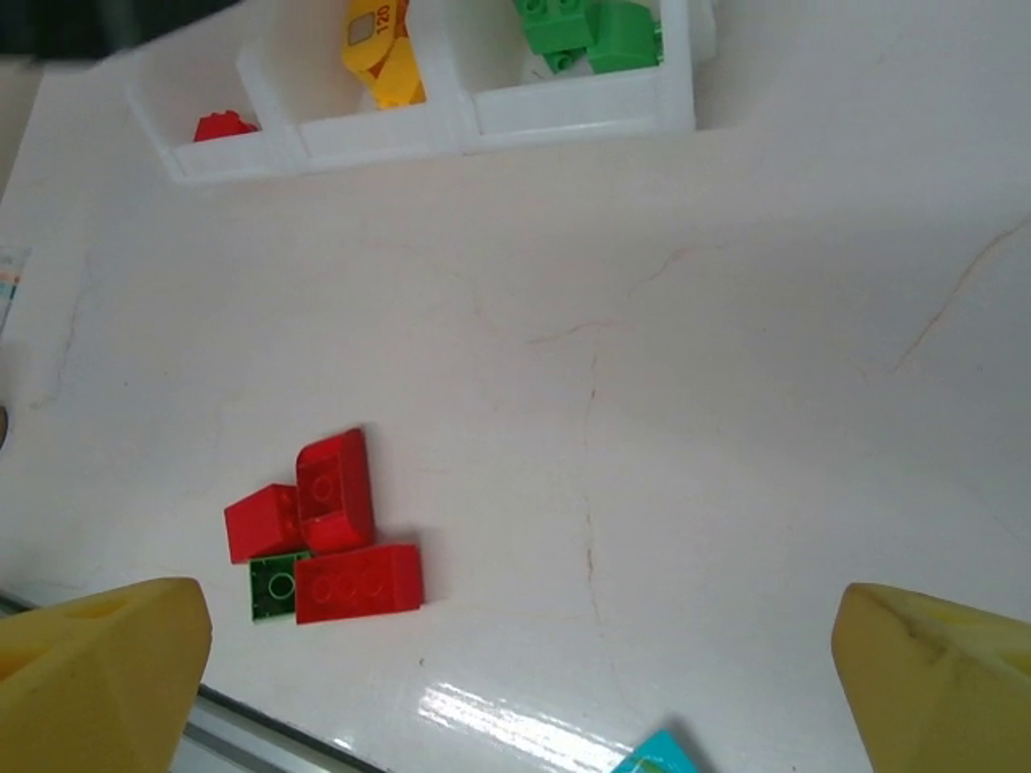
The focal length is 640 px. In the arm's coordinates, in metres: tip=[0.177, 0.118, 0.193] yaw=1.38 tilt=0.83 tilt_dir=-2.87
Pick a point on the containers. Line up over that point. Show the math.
Containers: pixel (580, 110)
Going straight down, the gripper lands at: (719, 577)
Offset right in the image ≈ -0.041 m
Offset up in the image ≈ 0.206 m
Image right, in the arm's axes = (cos(yaw), sin(yaw)) = (cos(1.38), sin(1.38)) = (0.190, 0.982)
Image up, in the arm's axes = (-sin(yaw), cos(yaw)) = (-0.982, 0.190)
Move = offset right · image right + offset up · image up = -0.041 · (0.190, 0.982) + 0.206 · (-0.982, 0.190) = (-0.210, -0.001) m
New position = tip + move = (0.177, 0.118) + (-0.210, -0.001) = (-0.033, 0.117) m
Length of the move = √((-0.210)² + (-0.001)²) = 0.210 m
Lined up already (within 0.02 m)? 0.210 ≥ 0.02, so no
